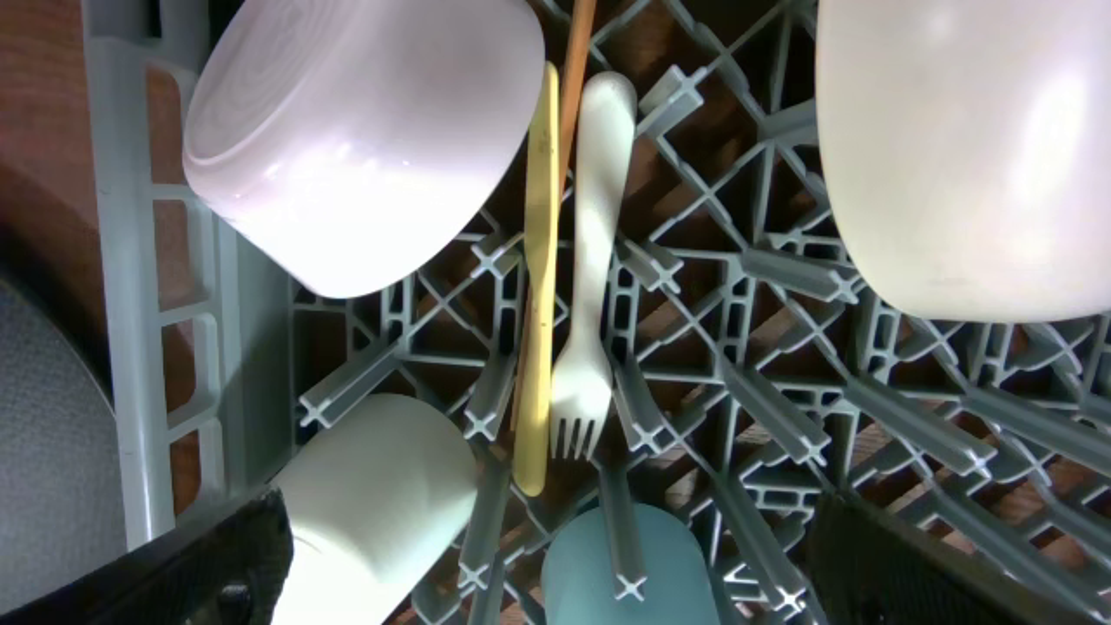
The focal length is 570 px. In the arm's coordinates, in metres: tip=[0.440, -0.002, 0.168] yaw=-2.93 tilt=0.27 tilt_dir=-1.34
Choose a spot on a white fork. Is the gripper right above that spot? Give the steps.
White fork: pixel (591, 296)
Spot straight below the gripper: (554, 343)
Offset right in the picture ≈ 0.015 m
Offset up in the picture ≈ 0.017 m
Picture right, in the arm's axes = (cos(yaw), sin(yaw)) = (cos(-2.93), sin(-2.93)) = (-0.978, -0.210)
Picture up, in the arm's axes = (-sin(yaw), cos(yaw)) = (0.210, -0.978)
Move = offset right × picture right + offset up × picture up = 0.015 × (-0.978, -0.210) + 0.017 × (0.210, -0.978) = (-0.011, -0.020) m
Goal = tip + move = (0.440, -0.002) + (-0.011, -0.020) = (0.429, -0.022) m
Distance to move = √((-0.011)² + (-0.020)²) = 0.023 m
Lined up (within 0.02 m)? 0.023 ≥ 0.02, so no
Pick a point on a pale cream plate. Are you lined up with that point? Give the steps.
Pale cream plate: pixel (972, 158)
Spot straight below the gripper: (554, 343)
Offset right in the picture ≈ 0.095 m
Offset up in the picture ≈ 0.063 m
Picture right, in the arm's axes = (cos(yaw), sin(yaw)) = (cos(-2.93), sin(-2.93)) = (-0.978, -0.210)
Picture up, in the arm's axes = (-sin(yaw), cos(yaw)) = (0.210, -0.978)
Move = offset right × picture right + offset up × picture up = 0.095 × (-0.978, -0.210) + 0.063 × (0.210, -0.978) = (-0.080, -0.082) m
Goal = tip + move = (0.440, -0.002) + (-0.080, -0.082) = (0.360, -0.084) m
Distance to move = √((-0.080)² + (-0.082)²) = 0.115 m
Lined up (within 0.02 m)? 0.115 ≥ 0.02, so no
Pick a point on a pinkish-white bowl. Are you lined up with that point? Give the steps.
Pinkish-white bowl: pixel (367, 146)
Spot straight below the gripper: (554, 343)
Offset right in the picture ≈ -0.045 m
Offset up in the picture ≈ 0.066 m
Picture right, in the arm's axes = (cos(yaw), sin(yaw)) = (cos(-2.93), sin(-2.93)) = (-0.978, -0.210)
Picture up, in the arm's axes = (-sin(yaw), cos(yaw)) = (0.210, -0.978)
Move = offset right × picture right + offset up × picture up = -0.045 × (-0.978, -0.210) + 0.066 × (0.210, -0.978) = (0.058, -0.055) m
Goal = tip + move = (0.440, -0.002) + (0.058, -0.055) = (0.498, -0.057) m
Distance to move = √(0.058² + (-0.055)²) = 0.080 m
Lined up (within 0.02 m)? 0.080 ≥ 0.02, so no
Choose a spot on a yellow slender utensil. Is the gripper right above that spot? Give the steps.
Yellow slender utensil: pixel (540, 280)
Spot straight below the gripper: (554, 343)
Offset right in the picture ≈ -0.005 m
Offset up in the picture ≈ 0.026 m
Picture right, in the arm's axes = (cos(yaw), sin(yaw)) = (cos(-2.93), sin(-2.93)) = (-0.978, -0.210)
Picture up, in the arm's axes = (-sin(yaw), cos(yaw)) = (0.210, -0.978)
Move = offset right × picture right + offset up × picture up = -0.005 × (-0.978, -0.210) + 0.026 × (0.210, -0.978) = (0.010, -0.024) m
Goal = tip + move = (0.440, -0.002) + (0.010, -0.024) = (0.450, -0.026) m
Distance to move = √(0.010² + (-0.024)²) = 0.026 m
Lined up (within 0.02 m)? 0.026 ≥ 0.02, so no
